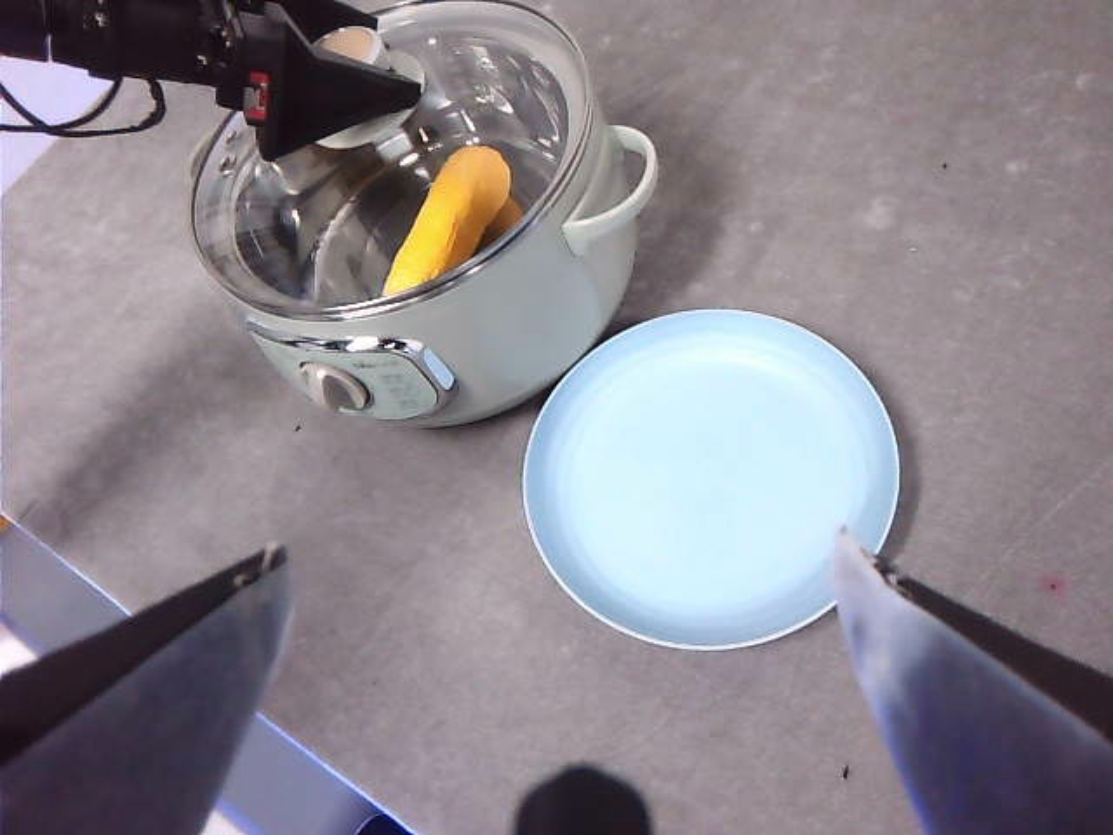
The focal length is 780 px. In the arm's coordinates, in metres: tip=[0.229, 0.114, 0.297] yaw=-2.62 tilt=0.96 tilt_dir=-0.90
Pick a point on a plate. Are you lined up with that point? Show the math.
Plate: at (705, 453)
Where the gripper would land if lowered vertically: (692, 794)
Gap right in the image ~ 0.022 m
Gap up in the image ~ 0.172 m
Image right, in the arm's axes = (cos(yaw), sin(yaw)) = (cos(-2.62), sin(-2.62)) = (-0.867, -0.498)
Image up, in the arm's axes = (-sin(yaw), cos(yaw)) = (0.498, -0.867)
Move = gap right * image right + gap up * image up = 0.022 * (-0.867, -0.498) + 0.172 * (0.498, -0.867) = (0.067, -0.160) m
Target = tip + move = (0.229, 0.114) + (0.067, -0.160) = (0.296, -0.046) m
Length of the move = sqrt(0.067**2 + (-0.160)**2) = 0.173 m
Lined up (within 0.02 m)? 0.173 >= 0.02, so no
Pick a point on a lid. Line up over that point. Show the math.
Lid: at (299, 233)
Where the gripper would land if lowered vertically: (692, 794)
Gap right in the image ~ -0.217 m
Gap up in the image ~ 0.317 m
Image right, in the arm's axes = (cos(yaw), sin(yaw)) = (cos(-2.62), sin(-2.62)) = (-0.867, -0.498)
Image up, in the arm's axes = (-sin(yaw), cos(yaw)) = (0.498, -0.867)
Move = gap right * image right + gap up * image up = -0.217 * (-0.867, -0.498) + 0.317 * (0.498, -0.867) = (0.346, -0.167) m
Target = tip + move = (0.229, 0.114) + (0.346, -0.167) = (0.575, -0.053) m
Length of the move = sqrt(0.346**2 + (-0.167)**2) = 0.384 m
Lined up before moving (within 0.02 m)? 0.384 >= 0.02, so no
